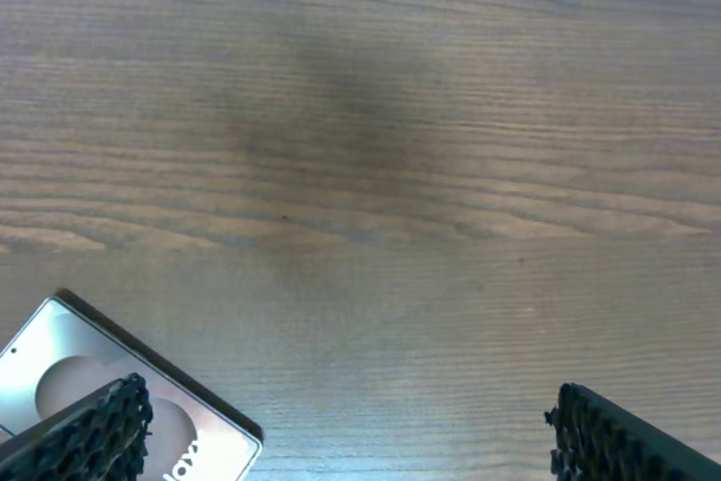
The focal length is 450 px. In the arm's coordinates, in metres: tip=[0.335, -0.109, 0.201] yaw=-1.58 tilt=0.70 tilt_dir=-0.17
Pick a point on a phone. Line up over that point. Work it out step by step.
Phone: pixel (72, 351)
Going straight down, the gripper lands at: (318, 374)
Error right in the picture ≈ -0.150 m
Error up in the picture ≈ 0.013 m
Picture right, in the arm's axes = (cos(yaw), sin(yaw)) = (cos(-1.58), sin(-1.58)) = (-0.009, -1.000)
Picture up, in the arm's axes = (-sin(yaw), cos(yaw)) = (1.000, -0.009)
Move = error right * picture right + error up * picture up = -0.150 * (-0.009, -1.000) + 0.013 * (1.000, -0.009) = (0.014, 0.150) m
New position = tip + move = (0.335, -0.109) + (0.014, 0.150) = (0.349, 0.041) m
Distance to move = sqrt(0.014^2 + 0.150^2) = 0.151 m
Lined up to begin with (within 0.02 m)? 0.151 >= 0.02, so no
